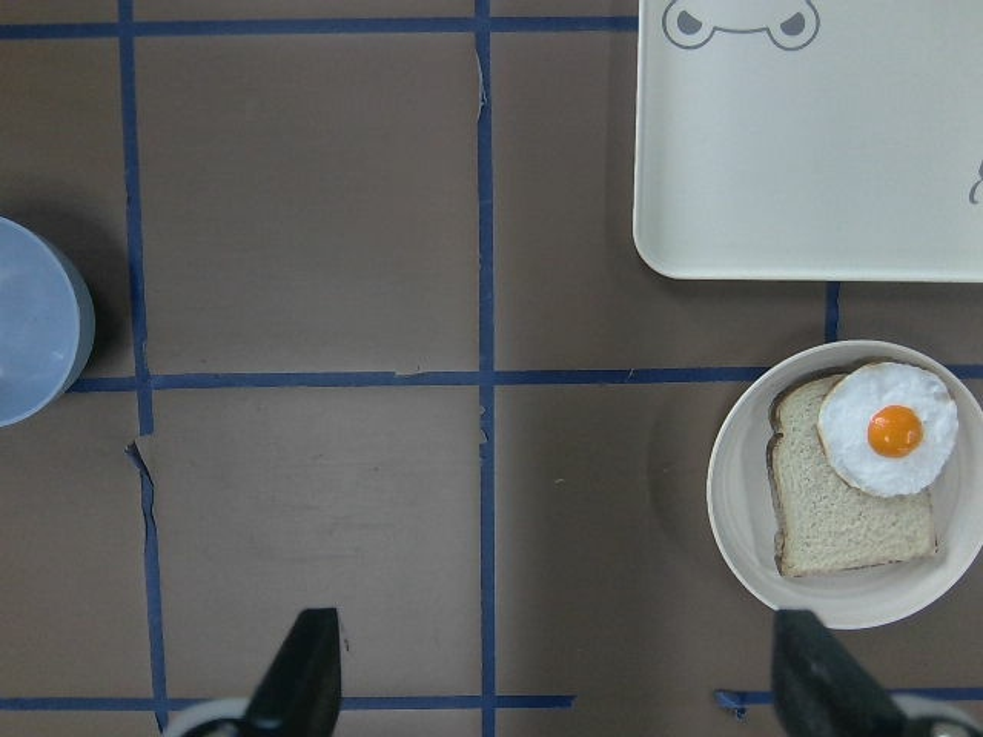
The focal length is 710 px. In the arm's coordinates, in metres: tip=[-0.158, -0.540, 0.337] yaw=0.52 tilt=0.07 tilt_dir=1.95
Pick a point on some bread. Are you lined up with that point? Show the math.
Bread: at (834, 528)
Spot straight below the gripper: (512, 431)
Offset right in the picture ≈ 0.219 m
Offset up in the picture ≈ -0.069 m
Picture right, in the arm's axes = (cos(yaw), sin(yaw)) = (cos(0.52), sin(0.52)) = (0.868, 0.497)
Picture up, in the arm's axes = (-sin(yaw), cos(yaw)) = (-0.497, 0.868)
Move = offset right × picture right + offset up × picture up = 0.219 × (0.868, 0.497) + (-0.069) × (-0.497, 0.868) = (0.224, 0.049) m
Goal = tip + move = (-0.158, -0.540) + (0.224, 0.049) = (0.066, -0.491) m
Distance to move = √(0.224² + 0.049²) = 0.229 m
Lined up (within 0.02 m)? 0.229 ≥ 0.02, so no
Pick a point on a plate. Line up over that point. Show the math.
Plate: at (851, 599)
Spot straight below the gripper: (512, 431)
Offset right in the picture ≈ 0.234 m
Offset up in the picture ≈ -0.120 m
Picture right, in the arm's axes = (cos(yaw), sin(yaw)) = (cos(0.52), sin(0.52)) = (0.868, 0.497)
Picture up, in the arm's axes = (-sin(yaw), cos(yaw)) = (-0.497, 0.868)
Move = offset right × picture right + offset up × picture up = 0.234 × (0.868, 0.497) + (-0.120) × (-0.497, 0.868) = (0.263, 0.012) m
Goal = tip + move = (-0.158, -0.540) + (0.263, 0.012) = (0.105, -0.528) m
Distance to move = √(0.263² + 0.012²) = 0.263 m
Lined up to begin with (within 0.02 m)? 0.263 ≥ 0.02, so no
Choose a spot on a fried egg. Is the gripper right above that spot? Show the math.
Fried egg: at (888, 423)
Spot straight below the gripper: (512, 431)
Offset right in the picture ≈ 0.248 m
Offset up in the picture ≈ 0.006 m
Picture right, in the arm's axes = (cos(yaw), sin(yaw)) = (cos(0.52), sin(0.52)) = (0.868, 0.497)
Picture up, in the arm's axes = (-sin(yaw), cos(yaw)) = (-0.497, 0.868)
Move = offset right × picture right + offset up × picture up = 0.248 × (0.868, 0.497) + 0.006 × (-0.497, 0.868) = (0.212, 0.128) m
Goal = tip + move = (-0.158, -0.540) + (0.212, 0.128) = (0.054, -0.412) m
Distance to move = √(0.212² + 0.128²) = 0.248 m
Lined up (within 0.02 m)? 0.248 ≥ 0.02, so no
